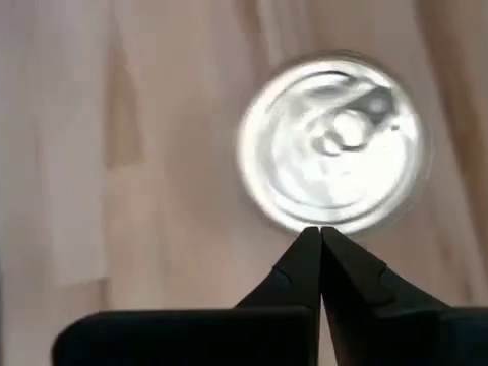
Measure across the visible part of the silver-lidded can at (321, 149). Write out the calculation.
Physical size ≈ 10.3 cm
Edge pixels: (244, 184), (413, 110)
Apparent size = √((413 - 244)² + (184 - 110)²) = 184 px
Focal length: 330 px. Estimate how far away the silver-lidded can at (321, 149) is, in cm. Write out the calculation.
Depth = focal length × physical size / apparent size = 330 × 10.3 / 184 = 18.5 cm
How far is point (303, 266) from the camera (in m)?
0.075
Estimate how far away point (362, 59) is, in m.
0.187
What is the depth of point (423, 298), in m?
0.061
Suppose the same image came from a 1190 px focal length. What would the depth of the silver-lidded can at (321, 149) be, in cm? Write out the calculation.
Depth = focal length × physical size / apparent size = 1190 × 10.3 / 184 = 66.6 cm
